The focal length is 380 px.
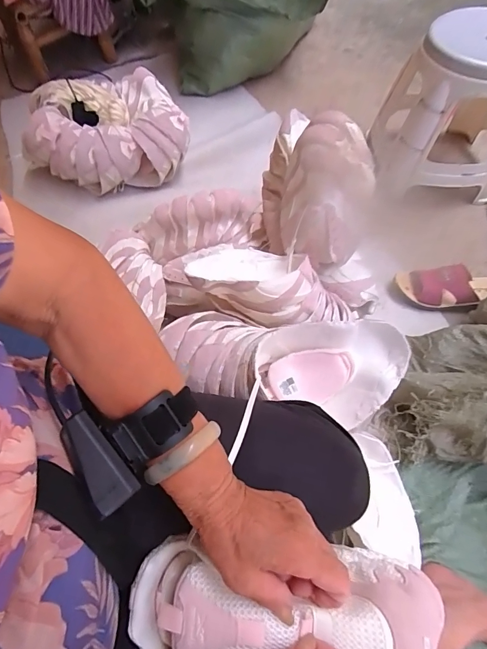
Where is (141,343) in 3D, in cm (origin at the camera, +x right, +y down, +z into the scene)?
(-7.5, 1.4, 26.6)

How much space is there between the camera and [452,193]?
97.4 centimetres

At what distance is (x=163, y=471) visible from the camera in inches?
10.19

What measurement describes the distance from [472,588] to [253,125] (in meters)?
1.13

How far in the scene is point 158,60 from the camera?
127.0cm

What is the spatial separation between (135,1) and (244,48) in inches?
25.19

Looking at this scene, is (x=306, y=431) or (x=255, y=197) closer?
(x=306, y=431)

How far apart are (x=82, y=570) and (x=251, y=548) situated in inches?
4.62

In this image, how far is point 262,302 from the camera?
23.46 inches

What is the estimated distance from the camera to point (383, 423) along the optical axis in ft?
2.38

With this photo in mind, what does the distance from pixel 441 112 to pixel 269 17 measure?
564 mm

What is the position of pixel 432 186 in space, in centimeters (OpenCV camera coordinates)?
(43.6, -32.6, 95.6)

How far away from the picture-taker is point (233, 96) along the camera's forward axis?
121.0 centimetres

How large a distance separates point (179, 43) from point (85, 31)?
299 millimetres

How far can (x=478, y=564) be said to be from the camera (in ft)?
2.10

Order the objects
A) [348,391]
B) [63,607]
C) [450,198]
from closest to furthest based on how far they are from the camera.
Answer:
[63,607], [348,391], [450,198]

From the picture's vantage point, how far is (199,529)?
10.42 inches

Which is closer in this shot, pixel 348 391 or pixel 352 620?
pixel 352 620

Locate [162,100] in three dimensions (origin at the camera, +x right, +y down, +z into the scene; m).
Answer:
(-0.219, -0.584, 0.978)

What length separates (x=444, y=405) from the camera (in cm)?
61.1

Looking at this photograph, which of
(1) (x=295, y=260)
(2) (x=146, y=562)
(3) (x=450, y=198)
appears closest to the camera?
(2) (x=146, y=562)

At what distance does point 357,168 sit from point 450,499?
0.55 m

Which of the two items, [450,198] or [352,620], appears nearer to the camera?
[352,620]
